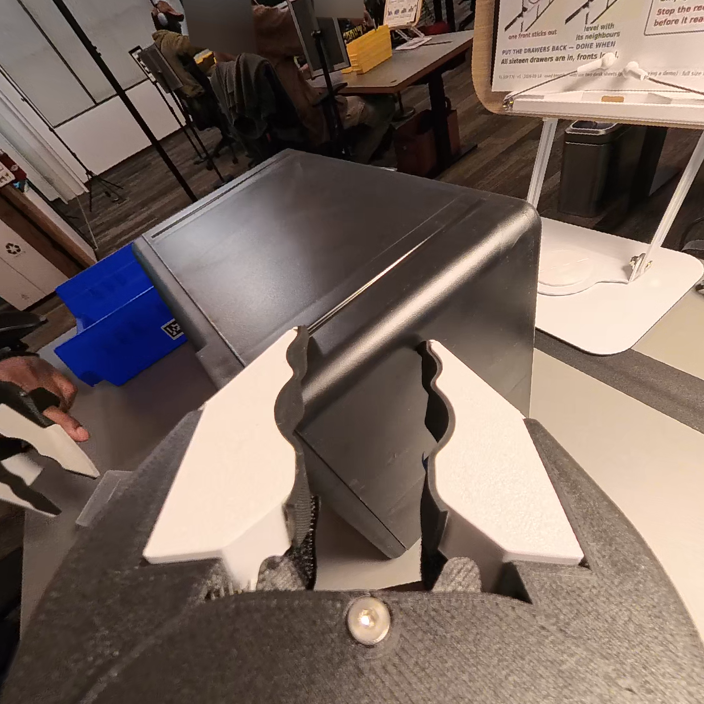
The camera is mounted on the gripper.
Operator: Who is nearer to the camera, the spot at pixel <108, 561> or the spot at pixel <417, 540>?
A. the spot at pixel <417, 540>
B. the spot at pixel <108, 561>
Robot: B.
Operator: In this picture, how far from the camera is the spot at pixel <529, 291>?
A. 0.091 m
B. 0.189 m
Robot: B.
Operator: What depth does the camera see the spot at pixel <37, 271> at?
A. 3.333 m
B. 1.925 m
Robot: A.
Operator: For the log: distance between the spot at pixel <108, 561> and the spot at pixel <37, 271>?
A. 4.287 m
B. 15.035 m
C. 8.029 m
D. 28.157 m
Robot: A.
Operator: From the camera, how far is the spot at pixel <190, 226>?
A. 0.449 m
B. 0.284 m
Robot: B.
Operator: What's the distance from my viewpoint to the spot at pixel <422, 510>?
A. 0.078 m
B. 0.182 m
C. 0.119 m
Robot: A.
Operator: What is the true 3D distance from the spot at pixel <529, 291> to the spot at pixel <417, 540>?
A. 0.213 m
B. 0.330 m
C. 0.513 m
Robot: A.
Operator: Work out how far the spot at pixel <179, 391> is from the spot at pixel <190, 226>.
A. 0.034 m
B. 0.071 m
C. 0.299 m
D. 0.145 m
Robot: C.
